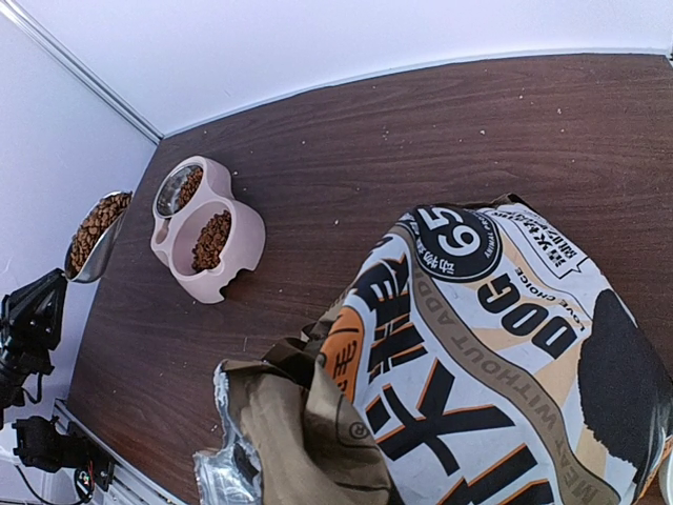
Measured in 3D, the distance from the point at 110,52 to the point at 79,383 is 0.727 metres.
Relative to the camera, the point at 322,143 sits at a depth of 0.538 metres.
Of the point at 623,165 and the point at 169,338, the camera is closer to the point at 623,165.
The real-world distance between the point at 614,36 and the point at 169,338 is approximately 0.851 metres.
